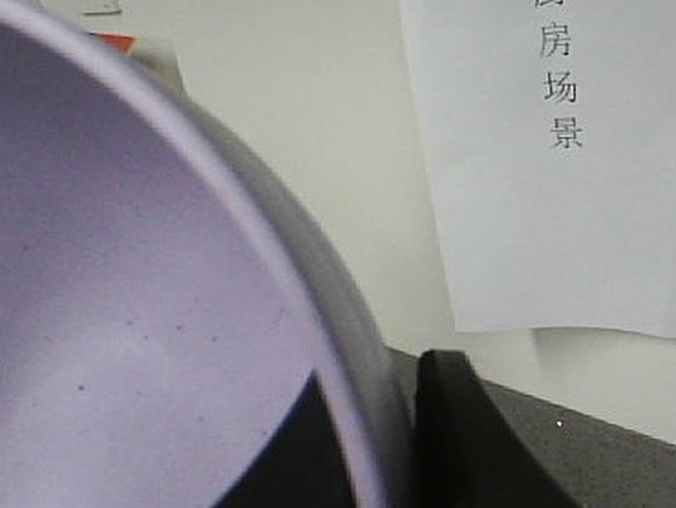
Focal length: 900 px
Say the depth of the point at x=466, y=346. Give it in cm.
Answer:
85.0 centimetres
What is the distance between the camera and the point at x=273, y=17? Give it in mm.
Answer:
828 millimetres
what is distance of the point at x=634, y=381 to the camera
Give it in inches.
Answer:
28.3 inches
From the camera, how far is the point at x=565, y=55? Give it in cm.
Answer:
61.5 centimetres
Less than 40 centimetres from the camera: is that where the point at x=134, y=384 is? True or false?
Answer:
true
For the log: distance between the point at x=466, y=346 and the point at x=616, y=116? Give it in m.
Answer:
0.311 metres
